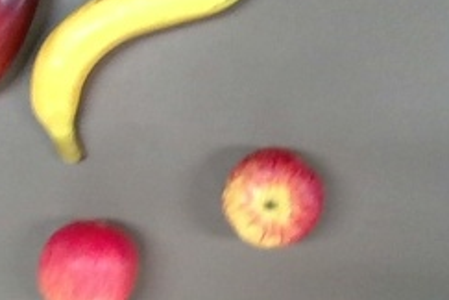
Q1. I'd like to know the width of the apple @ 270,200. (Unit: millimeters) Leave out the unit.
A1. 72

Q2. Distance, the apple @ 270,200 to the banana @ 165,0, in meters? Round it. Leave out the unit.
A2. 0.16

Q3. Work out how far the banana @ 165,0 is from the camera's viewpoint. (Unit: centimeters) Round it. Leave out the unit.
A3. 51

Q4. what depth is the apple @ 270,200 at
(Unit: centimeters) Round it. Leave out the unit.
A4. 52

